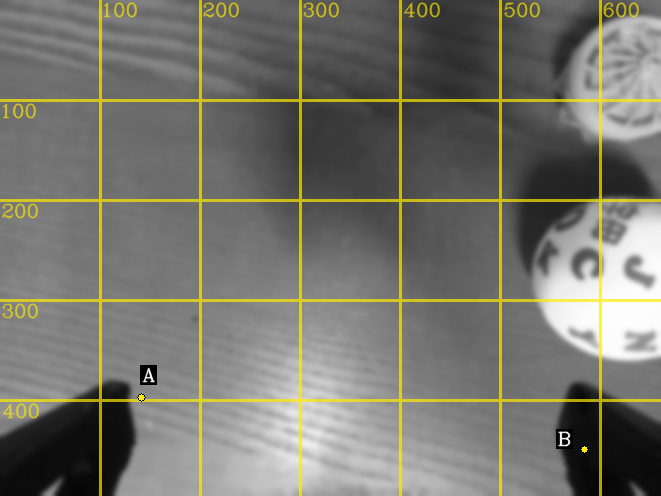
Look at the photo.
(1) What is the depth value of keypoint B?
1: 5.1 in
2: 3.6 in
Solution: 2
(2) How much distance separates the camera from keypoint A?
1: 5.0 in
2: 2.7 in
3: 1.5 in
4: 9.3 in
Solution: 4
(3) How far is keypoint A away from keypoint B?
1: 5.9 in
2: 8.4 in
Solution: 2
